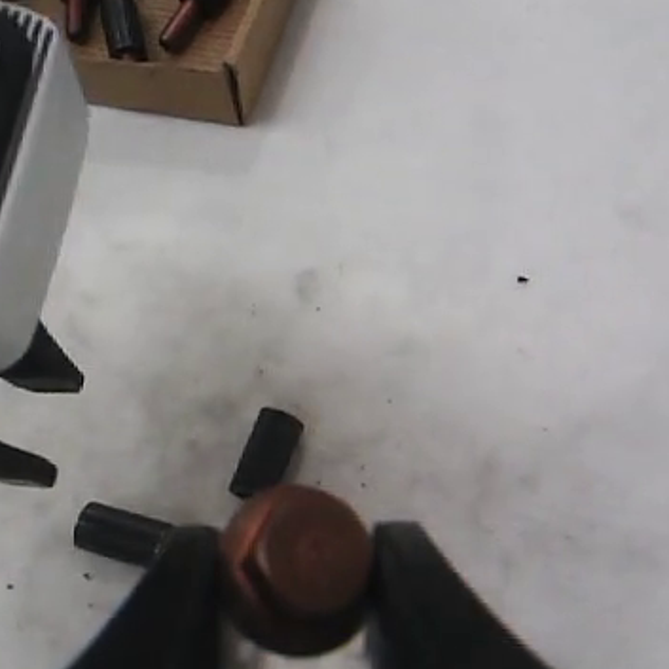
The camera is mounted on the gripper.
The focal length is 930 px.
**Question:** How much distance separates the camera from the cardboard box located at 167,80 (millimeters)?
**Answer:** 407mm

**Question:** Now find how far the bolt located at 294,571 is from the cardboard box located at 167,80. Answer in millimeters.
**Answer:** 336mm

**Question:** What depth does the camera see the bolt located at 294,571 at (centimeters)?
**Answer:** 10.5cm

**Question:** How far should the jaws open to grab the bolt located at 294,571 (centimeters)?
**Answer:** 1.7cm

